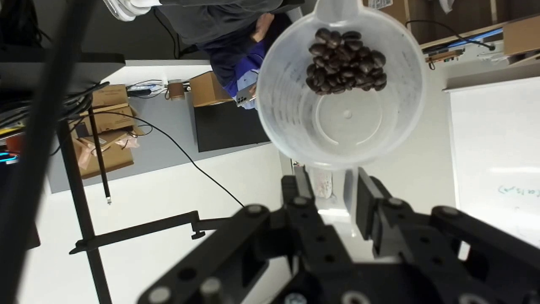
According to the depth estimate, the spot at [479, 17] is 1.34 meters from the camera.
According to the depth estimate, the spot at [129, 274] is 2.12 meters from the camera.
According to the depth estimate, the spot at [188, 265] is 0.09 meters from the camera.
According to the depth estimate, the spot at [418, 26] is 1.47 meters from the camera.
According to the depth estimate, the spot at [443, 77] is 1.71 meters from the camera.
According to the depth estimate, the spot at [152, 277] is 2.22 meters from the camera.
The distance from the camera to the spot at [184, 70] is 1.61 meters.
